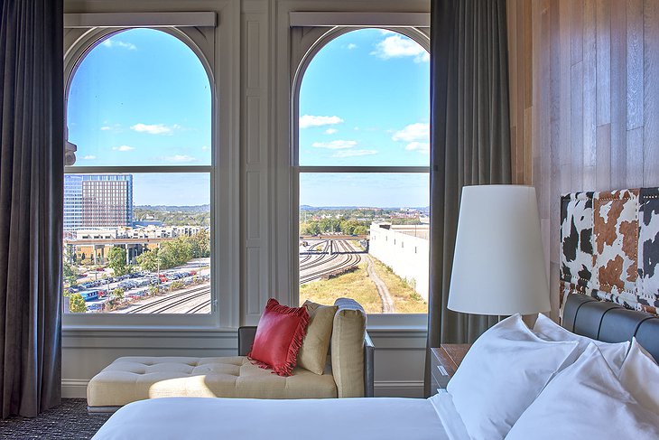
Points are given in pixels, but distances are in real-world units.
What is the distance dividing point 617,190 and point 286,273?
7.81ft

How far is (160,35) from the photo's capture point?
3916 millimetres

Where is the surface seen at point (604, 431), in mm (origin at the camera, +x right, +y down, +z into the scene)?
(584, 449, 1155)

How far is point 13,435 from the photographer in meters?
3.18

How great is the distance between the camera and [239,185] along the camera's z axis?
3822 mm

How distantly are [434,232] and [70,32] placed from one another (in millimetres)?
2931

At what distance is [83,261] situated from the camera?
3965mm

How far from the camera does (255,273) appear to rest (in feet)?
12.7

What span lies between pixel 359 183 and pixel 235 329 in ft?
4.47

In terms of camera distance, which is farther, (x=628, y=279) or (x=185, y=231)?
(x=185, y=231)

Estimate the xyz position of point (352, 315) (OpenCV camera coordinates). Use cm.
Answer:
(12, 51, 290)

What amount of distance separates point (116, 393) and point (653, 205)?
259 cm

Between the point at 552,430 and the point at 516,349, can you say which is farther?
the point at 516,349

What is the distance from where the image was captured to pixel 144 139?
395 cm

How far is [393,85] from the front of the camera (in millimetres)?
3934

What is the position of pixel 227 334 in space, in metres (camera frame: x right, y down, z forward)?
(-0.72, 0.80, 3.81)

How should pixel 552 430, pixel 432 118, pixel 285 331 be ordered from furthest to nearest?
pixel 432 118 > pixel 285 331 > pixel 552 430

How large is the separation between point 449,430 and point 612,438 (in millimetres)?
719

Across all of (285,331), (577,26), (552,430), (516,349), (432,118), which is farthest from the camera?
(432,118)

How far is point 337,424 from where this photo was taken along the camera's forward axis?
1.82m

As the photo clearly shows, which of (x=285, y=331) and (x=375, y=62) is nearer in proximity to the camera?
(x=285, y=331)

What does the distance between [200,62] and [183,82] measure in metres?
0.19

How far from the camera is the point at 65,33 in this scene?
12.7ft
